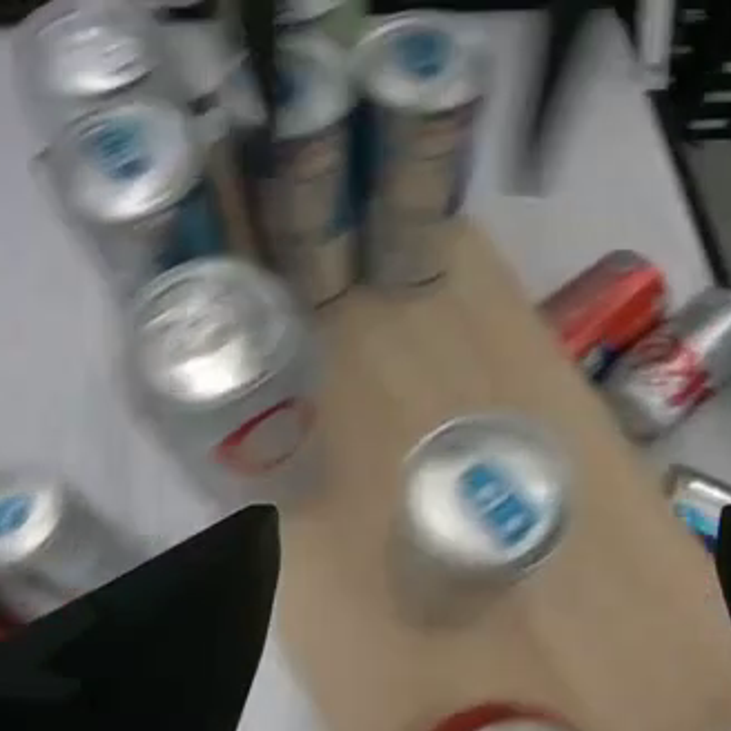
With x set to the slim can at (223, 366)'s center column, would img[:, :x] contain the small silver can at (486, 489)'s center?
no

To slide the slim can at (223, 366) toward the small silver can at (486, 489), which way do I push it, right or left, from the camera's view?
right

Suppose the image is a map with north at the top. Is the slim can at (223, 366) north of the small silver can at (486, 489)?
yes

